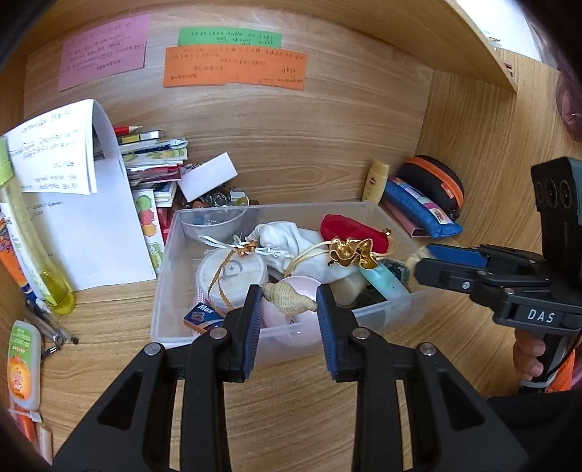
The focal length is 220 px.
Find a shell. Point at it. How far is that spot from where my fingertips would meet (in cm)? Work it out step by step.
Where the fingertips would meet: at (290, 293), depth: about 13.1 cm
Shell: at (282, 294), depth: about 12.0 cm
Ahead = object depth - fingertip depth = 12.0 - 13.1 = -1.1 cm
Right of the fingertips: about -0.5 cm
Down from the fingertips: about -0.2 cm
Distance = sqrt(ahead^2 + right^2 + down^2) = sqrt((-1.1)^2 + (-0.5)^2 + (-0.2)^2) = 1.2 cm
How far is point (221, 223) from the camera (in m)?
0.255
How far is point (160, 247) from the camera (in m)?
0.227
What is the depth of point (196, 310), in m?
0.177
